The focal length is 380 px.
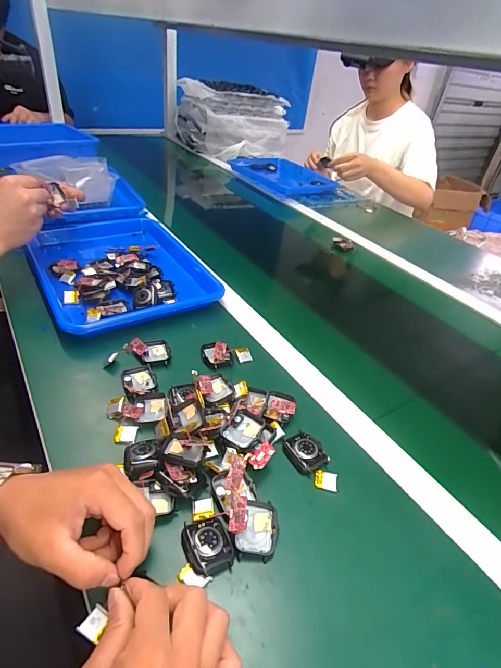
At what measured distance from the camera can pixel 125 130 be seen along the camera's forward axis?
1.932 m

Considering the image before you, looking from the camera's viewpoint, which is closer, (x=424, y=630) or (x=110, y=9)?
(x=424, y=630)

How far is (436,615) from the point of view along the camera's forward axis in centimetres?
30.4

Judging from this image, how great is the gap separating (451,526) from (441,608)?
0.079m

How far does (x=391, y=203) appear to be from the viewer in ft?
4.133

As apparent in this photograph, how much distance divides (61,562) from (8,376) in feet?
1.772

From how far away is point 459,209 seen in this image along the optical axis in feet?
7.654

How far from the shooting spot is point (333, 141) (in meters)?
1.361

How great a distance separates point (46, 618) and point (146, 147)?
1.522 meters

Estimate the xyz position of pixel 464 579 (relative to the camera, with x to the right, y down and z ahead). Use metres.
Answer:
(0.184, 0.211, 0.328)

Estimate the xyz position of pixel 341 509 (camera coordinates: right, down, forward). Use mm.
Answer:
(88, 170, 368)

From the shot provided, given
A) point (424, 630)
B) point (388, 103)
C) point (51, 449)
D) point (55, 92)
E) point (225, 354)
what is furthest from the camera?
point (55, 92)

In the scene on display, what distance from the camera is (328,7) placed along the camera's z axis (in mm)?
356

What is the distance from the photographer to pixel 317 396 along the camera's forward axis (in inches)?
18.91

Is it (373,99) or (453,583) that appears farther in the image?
(373,99)

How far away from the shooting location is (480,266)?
39.95 inches

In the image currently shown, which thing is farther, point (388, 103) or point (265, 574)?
point (388, 103)

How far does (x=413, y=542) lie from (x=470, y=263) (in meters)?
0.920

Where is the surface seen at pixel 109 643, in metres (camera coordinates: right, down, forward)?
(-0.091, 0.199, 0.245)

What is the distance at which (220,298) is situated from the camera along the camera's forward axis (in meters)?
0.599

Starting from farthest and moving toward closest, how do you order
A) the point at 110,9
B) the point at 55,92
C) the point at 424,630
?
the point at 55,92, the point at 110,9, the point at 424,630

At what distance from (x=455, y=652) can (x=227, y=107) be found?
1.504 m
